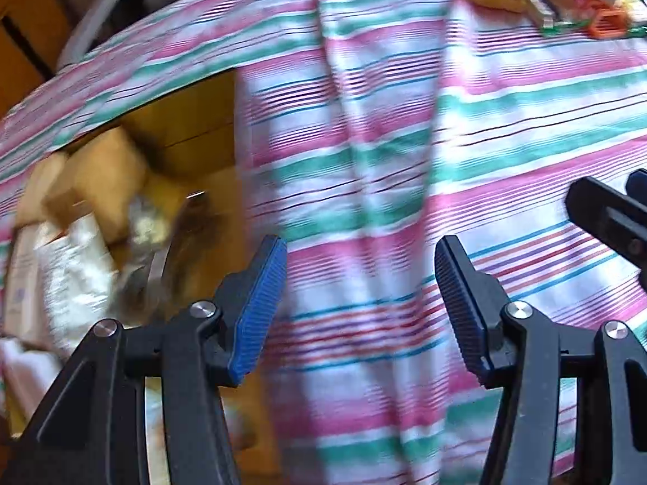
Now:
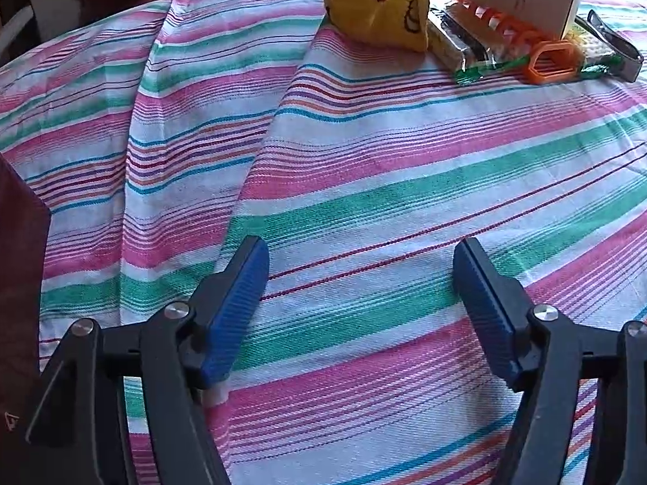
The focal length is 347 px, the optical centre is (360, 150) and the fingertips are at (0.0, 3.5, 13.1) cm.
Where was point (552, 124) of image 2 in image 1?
[606, 67]
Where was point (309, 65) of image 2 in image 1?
[455, 20]
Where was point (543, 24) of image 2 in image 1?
out of view
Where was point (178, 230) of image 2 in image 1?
[388, 118]
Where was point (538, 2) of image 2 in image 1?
out of view
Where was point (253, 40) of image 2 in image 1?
[403, 0]
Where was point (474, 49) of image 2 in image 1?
[555, 13]
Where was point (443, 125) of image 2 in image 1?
[537, 63]
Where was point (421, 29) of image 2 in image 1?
out of view
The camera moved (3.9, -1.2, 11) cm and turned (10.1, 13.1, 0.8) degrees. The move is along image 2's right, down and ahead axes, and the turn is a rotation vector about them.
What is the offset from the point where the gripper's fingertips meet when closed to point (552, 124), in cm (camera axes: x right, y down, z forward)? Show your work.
Match in image 1: (606, 67)
Lens distortion: too large to triangulate
Depth ~ 17.7 cm
Right of the camera ~ 11.0 cm
Down from the camera ~ -1.5 cm
Offset = (right, down, depth) - fingertips = (11.0, -1.5, 17.7) - (0.0, 3.5, 13.1) = (11.0, -5.0, 4.6) cm
Between the fingers? no
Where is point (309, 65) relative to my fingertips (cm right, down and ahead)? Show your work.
Match in image 1: (455, 20)
Lens distortion: too large to triangulate
Depth ~ 17.3 cm
Right of the camera = (x - centre x) * depth / focal length = (309 - 360) * 17.3 / 347 = -2.5 cm
Down from the camera = (y - centre y) * depth / focal length = (65 - 150) * 17.3 / 347 = -4.2 cm
Offset = (right, down, depth) - fingertips = (-2.5, -4.2, 17.3) - (0.0, 3.5, 13.1) = (-2.5, -7.7, 4.2) cm
Between the fingers? no
